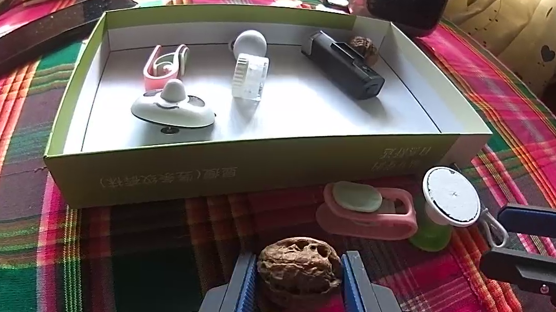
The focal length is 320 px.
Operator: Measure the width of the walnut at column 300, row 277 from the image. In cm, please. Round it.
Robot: about 3 centimeters
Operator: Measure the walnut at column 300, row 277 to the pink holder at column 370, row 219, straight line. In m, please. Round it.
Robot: about 0.04 meters
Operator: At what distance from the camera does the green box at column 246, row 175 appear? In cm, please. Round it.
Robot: about 14 centimeters
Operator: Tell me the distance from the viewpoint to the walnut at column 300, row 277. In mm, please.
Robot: about 105 millimeters
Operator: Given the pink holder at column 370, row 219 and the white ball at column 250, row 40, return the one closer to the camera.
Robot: the pink holder
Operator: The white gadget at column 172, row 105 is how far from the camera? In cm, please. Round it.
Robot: about 14 centimeters
